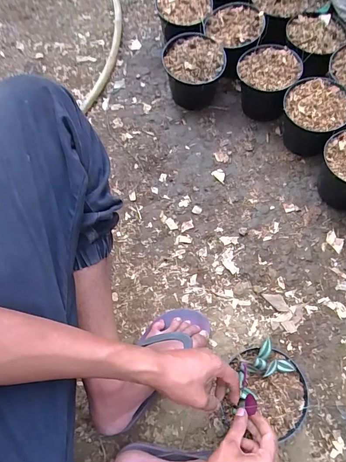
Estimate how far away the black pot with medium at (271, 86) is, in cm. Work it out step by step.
Endpoints: (268, 44), (268, 121)
Physical size ≈ 19.2 cm
Size in pixels = 121 − 44 = 77 px
Focal length ≈ 320 px
Depth = focal length × physical size / size in pixels = 320 × 19.2 / 77 = 79.8 cm
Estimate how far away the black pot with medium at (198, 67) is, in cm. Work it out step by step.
Endpoints: (194, 33), (194, 110)
Physical size ≈ 19.9 cm
Size in pixels = 110 − 33 = 77 px
Depth = focal length × physical size / size in pixels = 320 × 19.9 / 77 = 82.7 cm
